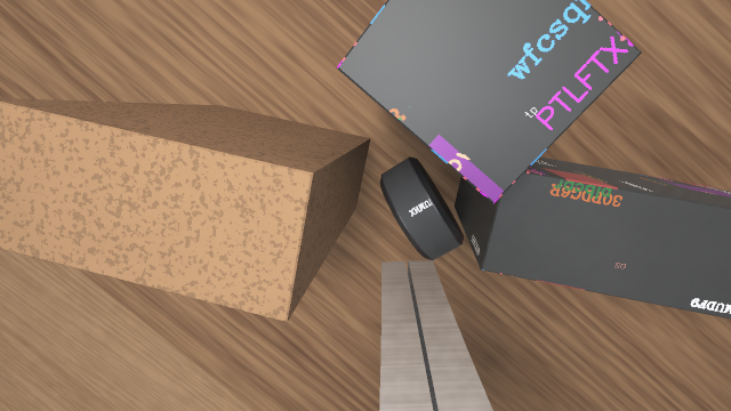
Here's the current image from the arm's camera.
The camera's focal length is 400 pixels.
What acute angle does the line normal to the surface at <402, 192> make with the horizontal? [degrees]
53
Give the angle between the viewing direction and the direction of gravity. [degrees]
15
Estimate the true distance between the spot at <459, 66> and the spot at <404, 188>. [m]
0.155
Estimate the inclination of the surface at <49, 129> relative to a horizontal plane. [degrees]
0
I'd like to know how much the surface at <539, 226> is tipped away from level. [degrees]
0
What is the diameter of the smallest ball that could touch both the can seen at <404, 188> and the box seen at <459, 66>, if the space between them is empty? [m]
0.020
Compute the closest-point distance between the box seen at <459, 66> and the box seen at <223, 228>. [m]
0.037
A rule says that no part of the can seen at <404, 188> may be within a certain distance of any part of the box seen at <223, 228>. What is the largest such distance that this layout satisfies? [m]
0.019
